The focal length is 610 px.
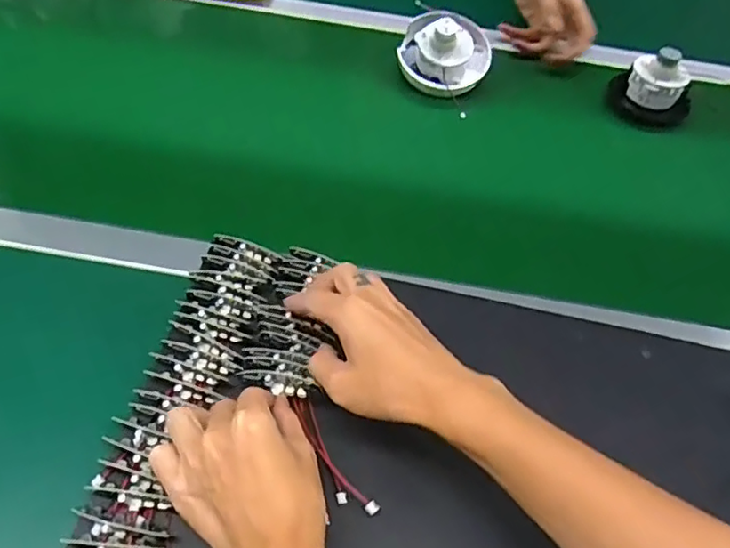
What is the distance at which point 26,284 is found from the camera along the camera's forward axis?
0.55m

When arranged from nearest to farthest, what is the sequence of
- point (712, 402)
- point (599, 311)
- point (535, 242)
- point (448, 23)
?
point (712, 402)
point (599, 311)
point (448, 23)
point (535, 242)

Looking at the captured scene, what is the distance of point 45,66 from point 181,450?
75.6 cm

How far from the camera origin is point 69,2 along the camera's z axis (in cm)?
86.5

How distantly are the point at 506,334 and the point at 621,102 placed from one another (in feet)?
1.18

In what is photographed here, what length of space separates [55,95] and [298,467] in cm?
78.4

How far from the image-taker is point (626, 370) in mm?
500

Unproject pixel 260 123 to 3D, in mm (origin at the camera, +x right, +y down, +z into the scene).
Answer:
(-155, -225, 909)

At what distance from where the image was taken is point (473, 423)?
13.35 inches

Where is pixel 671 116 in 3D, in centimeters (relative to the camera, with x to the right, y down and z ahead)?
(35.5, -18.1, 70.3)

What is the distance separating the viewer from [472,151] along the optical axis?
769 mm

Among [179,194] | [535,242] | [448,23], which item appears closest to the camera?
[448,23]

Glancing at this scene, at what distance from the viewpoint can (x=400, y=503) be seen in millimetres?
408

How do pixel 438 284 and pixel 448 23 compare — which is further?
pixel 448 23

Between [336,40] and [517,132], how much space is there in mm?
281

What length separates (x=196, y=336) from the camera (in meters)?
0.46

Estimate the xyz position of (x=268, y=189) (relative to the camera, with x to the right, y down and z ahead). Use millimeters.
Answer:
(-148, -129, 935)

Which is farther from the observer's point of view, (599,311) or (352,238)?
(352,238)

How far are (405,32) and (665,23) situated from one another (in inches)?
63.95

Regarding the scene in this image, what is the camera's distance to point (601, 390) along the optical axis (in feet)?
1.64

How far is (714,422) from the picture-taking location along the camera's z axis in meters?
0.47

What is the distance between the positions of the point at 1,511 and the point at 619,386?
0.55 metres

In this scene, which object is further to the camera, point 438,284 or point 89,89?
point 89,89
